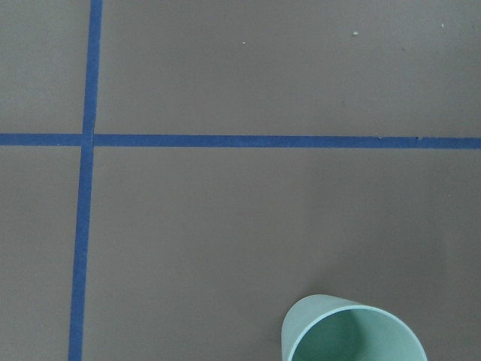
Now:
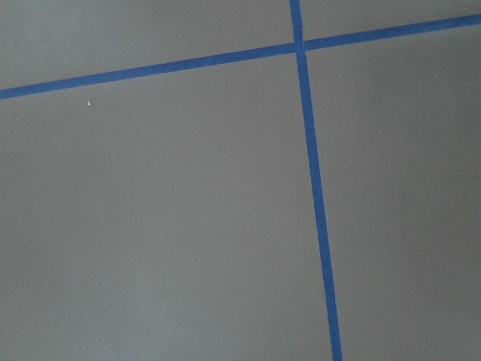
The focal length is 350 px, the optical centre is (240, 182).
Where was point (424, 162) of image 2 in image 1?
[219, 310]
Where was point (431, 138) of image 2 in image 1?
[232, 280]
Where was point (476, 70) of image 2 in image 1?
[294, 202]
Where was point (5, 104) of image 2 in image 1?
out of view
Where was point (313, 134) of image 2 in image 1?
[85, 253]
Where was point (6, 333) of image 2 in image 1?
out of view
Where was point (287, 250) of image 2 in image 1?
out of view
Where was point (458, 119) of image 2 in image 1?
[266, 260]
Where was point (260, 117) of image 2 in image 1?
[19, 221]
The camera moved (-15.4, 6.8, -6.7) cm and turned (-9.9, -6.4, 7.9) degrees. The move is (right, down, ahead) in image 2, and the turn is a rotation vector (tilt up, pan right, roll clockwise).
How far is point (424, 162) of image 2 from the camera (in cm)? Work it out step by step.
Same point in image 1: (219, 310)
Lens distortion: small
With the camera's turn undone = (219, 310) rotated by (9.9, 6.4, -7.9) degrees = (271, 244)
Disparity in x = 271 − 424 = -153 px
Pixels from centre = 271 − 240 = 31 px
Depth = (focal length × move right − pixels from centre × move ahead) / disparity = (350 × (-15.4) − 31 × (-6.7)) / (-153) = (-5390 − (-207.7)) / (-153) = -5182.3 / (-153) = 33.9 cm
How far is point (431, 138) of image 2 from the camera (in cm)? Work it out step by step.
Same point in image 1: (232, 280)
Lens distortion: small
With the camera's turn undone = (232, 280) rotated by (9.9, 6.4, -7.9) degrees = (280, 215)
Disparity in x = 280 − 431 = -151 px
Pixels from centre = 280 − 240 = 40 px
Depth = (focal length × move right − pixels from centre × move ahead) / disparity = (350 × (-15.4) − 40 × (-6.7)) / (-151) = (-5390 − (-268)) / (-151) = -5122 / (-151) = 33.9 cm
